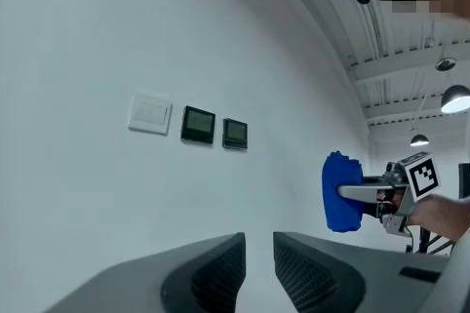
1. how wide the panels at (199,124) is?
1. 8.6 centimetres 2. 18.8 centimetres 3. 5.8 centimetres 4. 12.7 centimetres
1. 8.6 centimetres
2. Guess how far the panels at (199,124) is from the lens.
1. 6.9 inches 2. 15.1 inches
2. 15.1 inches
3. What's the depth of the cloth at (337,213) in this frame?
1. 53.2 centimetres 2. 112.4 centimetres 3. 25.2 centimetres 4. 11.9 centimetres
3. 25.2 centimetres
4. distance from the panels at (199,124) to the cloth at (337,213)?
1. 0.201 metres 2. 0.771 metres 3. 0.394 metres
3. 0.394 metres
